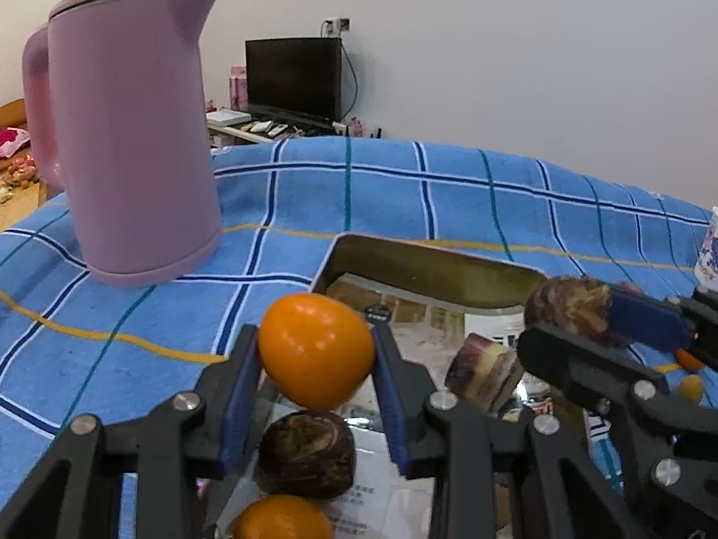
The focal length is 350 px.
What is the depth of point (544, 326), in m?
0.092
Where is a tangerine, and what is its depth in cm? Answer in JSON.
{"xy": [317, 350], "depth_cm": 9.6}
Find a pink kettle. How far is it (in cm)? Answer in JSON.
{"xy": [112, 80], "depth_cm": 18.3}
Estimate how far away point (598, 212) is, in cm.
32.2
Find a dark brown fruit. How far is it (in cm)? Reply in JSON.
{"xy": [307, 456], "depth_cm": 12.4}
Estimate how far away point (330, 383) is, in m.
0.095
